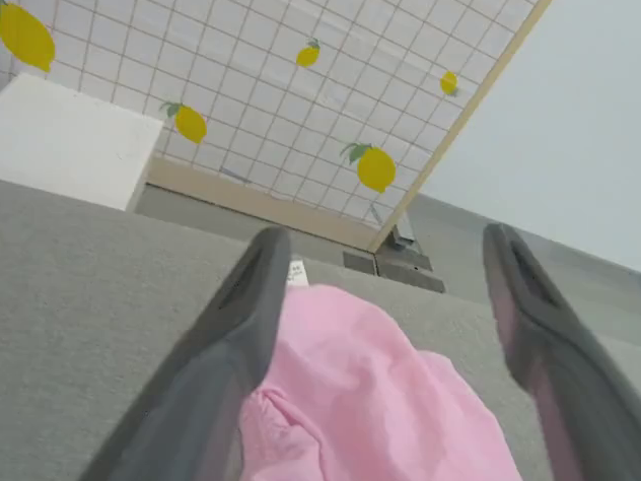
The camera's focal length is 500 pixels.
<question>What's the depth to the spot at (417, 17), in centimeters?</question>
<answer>68.5</answer>
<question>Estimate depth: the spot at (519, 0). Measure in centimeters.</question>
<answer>66.8</answer>
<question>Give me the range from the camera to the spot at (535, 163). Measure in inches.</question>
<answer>41.9</answer>
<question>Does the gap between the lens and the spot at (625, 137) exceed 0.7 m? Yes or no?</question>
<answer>yes</answer>
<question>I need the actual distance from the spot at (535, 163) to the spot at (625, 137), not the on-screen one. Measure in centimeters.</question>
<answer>20.3</answer>
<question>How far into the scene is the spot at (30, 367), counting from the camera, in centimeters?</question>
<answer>27.0</answer>
